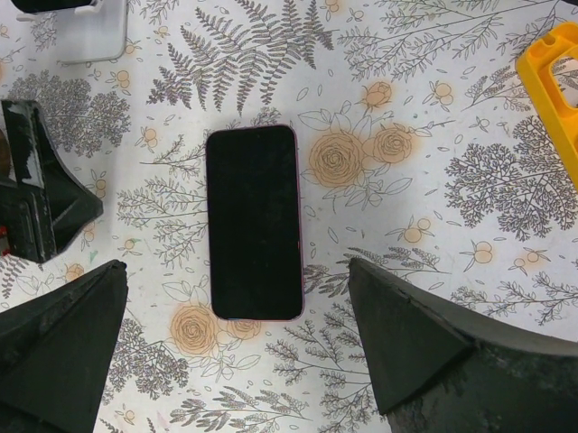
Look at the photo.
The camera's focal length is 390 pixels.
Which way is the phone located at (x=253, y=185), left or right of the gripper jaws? right
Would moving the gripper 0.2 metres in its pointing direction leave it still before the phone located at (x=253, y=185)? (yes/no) no
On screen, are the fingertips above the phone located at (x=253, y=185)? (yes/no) no
